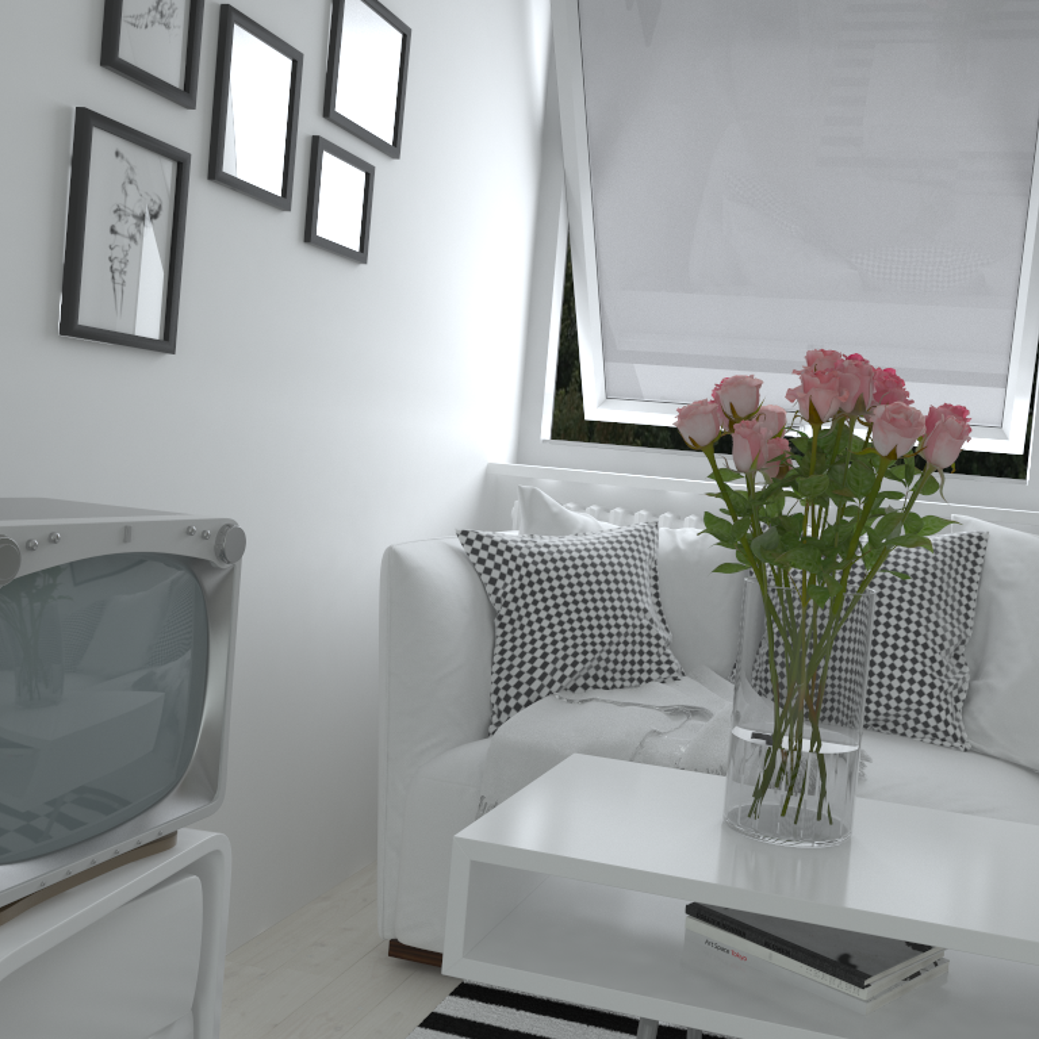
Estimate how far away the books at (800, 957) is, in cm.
146.5
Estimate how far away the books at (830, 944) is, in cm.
146.8
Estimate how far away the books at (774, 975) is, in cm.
146.2
